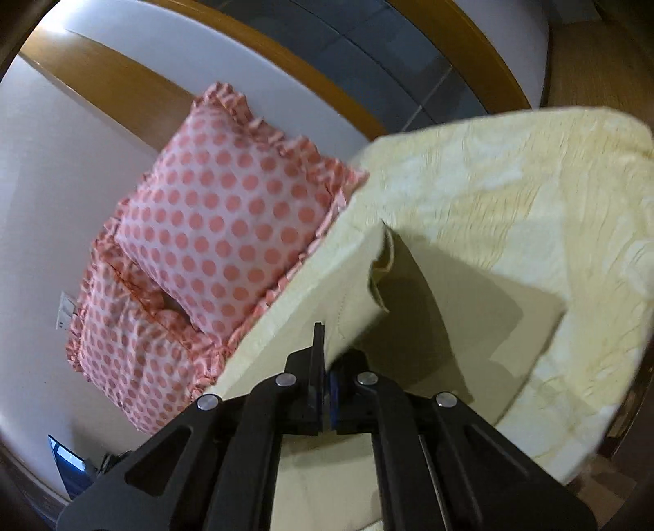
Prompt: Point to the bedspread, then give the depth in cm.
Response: (x=511, y=204), 13.9 cm

